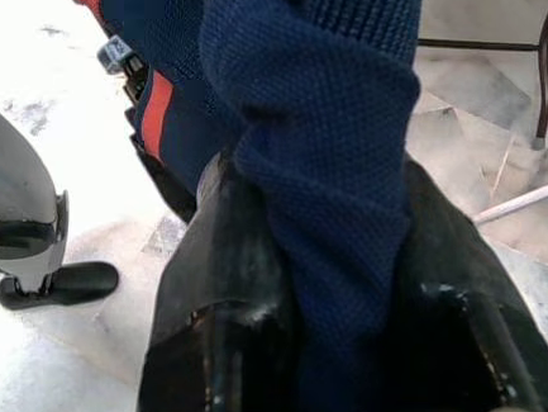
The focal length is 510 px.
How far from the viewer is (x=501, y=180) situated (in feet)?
3.612

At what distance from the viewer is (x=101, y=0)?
9.8cm

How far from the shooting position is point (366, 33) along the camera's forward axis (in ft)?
0.193

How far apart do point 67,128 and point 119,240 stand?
9.59 inches

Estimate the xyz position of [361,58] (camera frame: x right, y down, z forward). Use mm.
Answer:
(10, -17, 57)

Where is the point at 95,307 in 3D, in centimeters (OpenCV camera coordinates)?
(-29.2, 16.5, 82.8)

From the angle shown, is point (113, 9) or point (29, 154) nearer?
point (113, 9)

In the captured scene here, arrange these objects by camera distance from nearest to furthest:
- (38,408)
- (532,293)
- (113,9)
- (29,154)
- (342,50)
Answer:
(342,50), (113,9), (29,154), (38,408), (532,293)

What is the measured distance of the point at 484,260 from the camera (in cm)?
6.2

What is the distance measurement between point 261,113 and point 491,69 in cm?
132.9

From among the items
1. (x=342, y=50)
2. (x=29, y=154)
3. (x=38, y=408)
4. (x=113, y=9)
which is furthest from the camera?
(x=38, y=408)

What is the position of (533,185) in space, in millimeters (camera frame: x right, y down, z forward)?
(566, -45, 1115)

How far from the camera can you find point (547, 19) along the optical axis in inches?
42.30

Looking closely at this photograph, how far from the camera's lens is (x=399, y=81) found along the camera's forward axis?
0.059 meters

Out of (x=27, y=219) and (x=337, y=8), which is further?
(x=27, y=219)

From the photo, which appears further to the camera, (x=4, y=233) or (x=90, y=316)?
(x=90, y=316)

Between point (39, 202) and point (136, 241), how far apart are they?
40.3 cm

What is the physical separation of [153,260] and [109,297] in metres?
0.095

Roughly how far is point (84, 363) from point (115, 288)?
0.410 feet

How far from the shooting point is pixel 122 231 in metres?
0.888

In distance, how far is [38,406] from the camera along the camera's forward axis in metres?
0.756

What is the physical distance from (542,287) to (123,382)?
0.814 meters

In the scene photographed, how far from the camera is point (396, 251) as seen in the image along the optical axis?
6.2 centimetres
